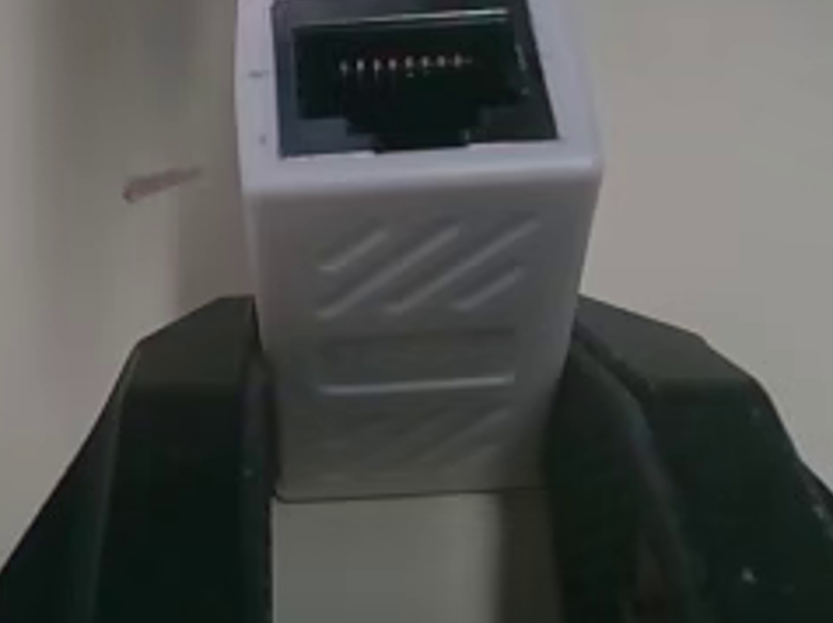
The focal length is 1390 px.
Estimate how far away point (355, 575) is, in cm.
9.7
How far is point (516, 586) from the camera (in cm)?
9.6
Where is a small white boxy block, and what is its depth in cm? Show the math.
Pixel: (418, 141)
Edge pixels: (250, 244), (589, 228)
Size in pixels = √((589 - 250)² + (244 - 228)²) = 339 px
True size ≈ 1.9 cm
Depth = focal length · true size / size in pixels = 1390 · 1.9 / 339 = 7.8 cm
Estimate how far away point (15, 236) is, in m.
0.12
